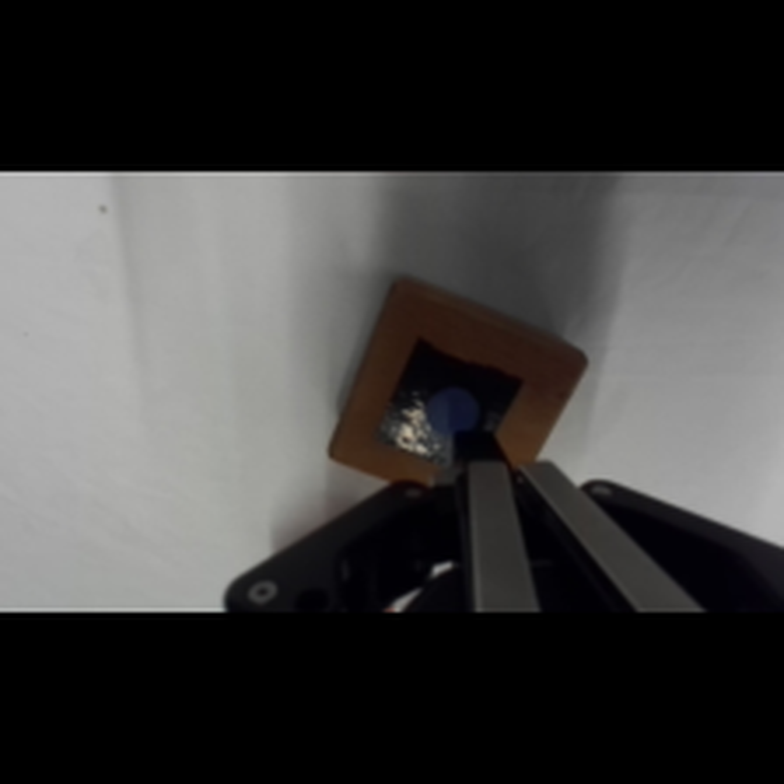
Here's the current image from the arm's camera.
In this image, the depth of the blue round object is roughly 19 cm.
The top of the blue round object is 4 cm above the work surface.
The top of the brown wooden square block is 4 cm above the work surface.
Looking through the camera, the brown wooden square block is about 18 cm away.
